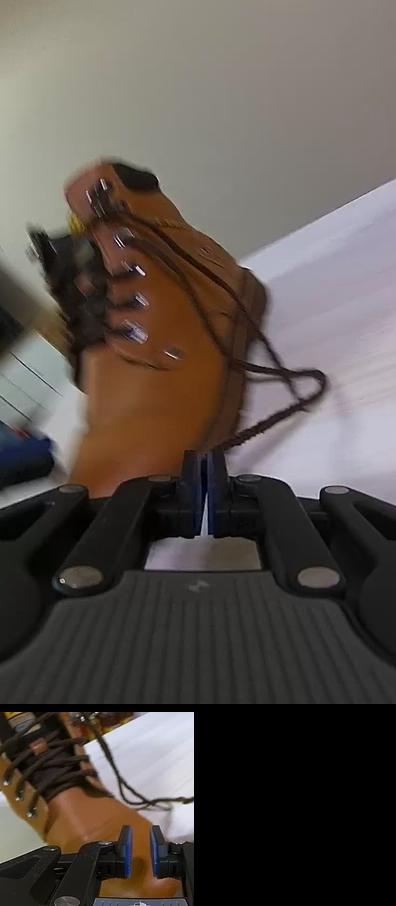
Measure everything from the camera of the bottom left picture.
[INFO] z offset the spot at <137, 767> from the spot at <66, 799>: 21.6 centimeters
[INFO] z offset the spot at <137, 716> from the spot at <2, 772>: 201.7 centimeters
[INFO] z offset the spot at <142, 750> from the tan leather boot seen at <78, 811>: 26.0 centimeters
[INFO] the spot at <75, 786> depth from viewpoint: 22.7 centimeters
